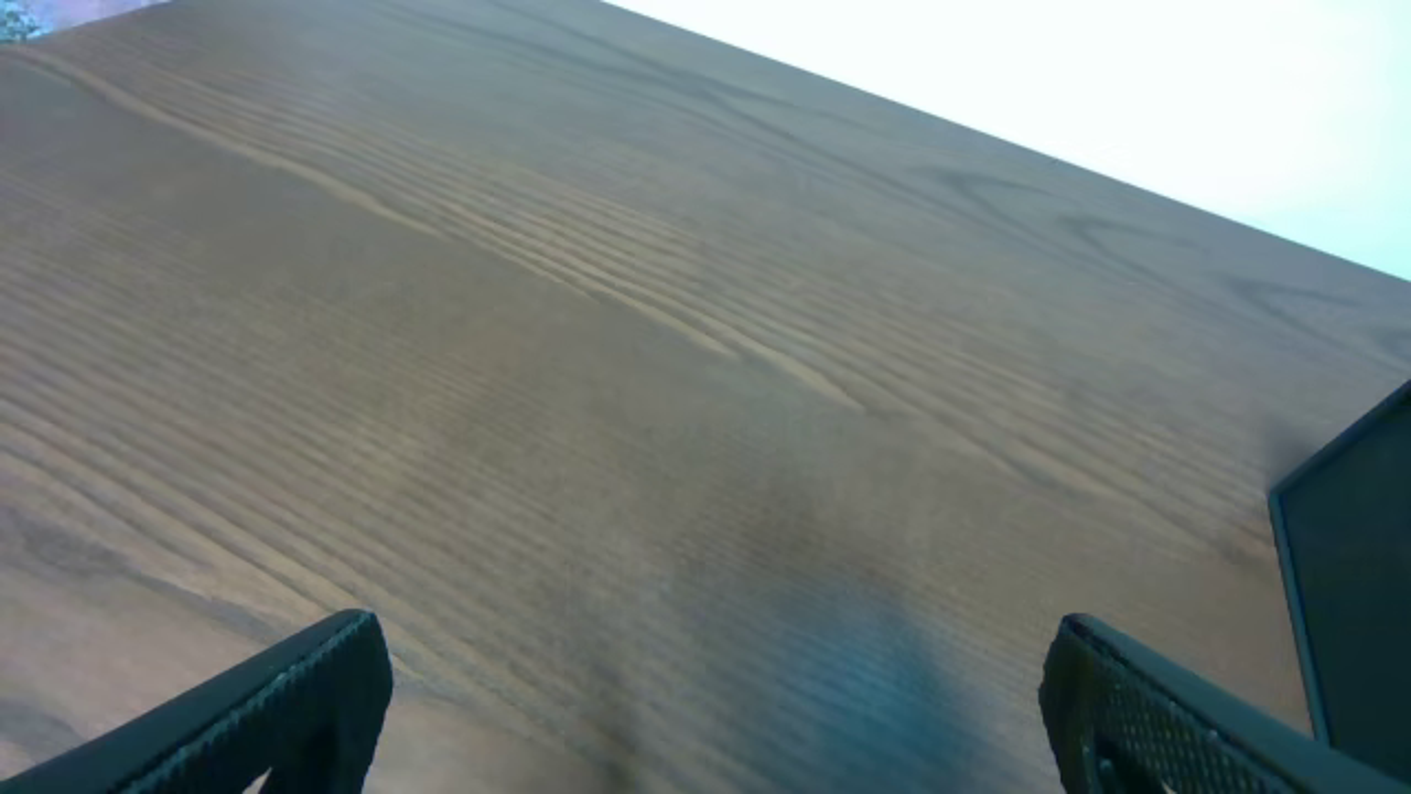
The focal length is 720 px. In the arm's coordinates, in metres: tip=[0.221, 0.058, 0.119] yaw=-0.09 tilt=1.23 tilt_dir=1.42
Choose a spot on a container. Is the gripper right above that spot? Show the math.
Container: at (1356, 576)
Going straight down, the gripper lands: below the image
Offset right in the image ≈ 0.261 m
Offset up in the image ≈ 0.093 m
Image right, in the arm's axes = (cos(yaw), sin(yaw)) = (cos(-0.09), sin(-0.09)) = (0.996, -0.090)
Image up, in the arm's axes = (-sin(yaw), cos(yaw)) = (0.090, 0.996)
Move = offset right × image right + offset up × image up = 0.261 × (0.996, -0.090) + 0.093 × (0.090, 0.996) = (0.268, 0.069) m
New position = tip + move = (0.221, 0.058) + (0.268, 0.069) = (0.489, 0.127) m
Length of the move = √(0.268² + 0.069²) = 0.277 m
Lined up (within 0.02 m)? 0.277 ≥ 0.02, so no
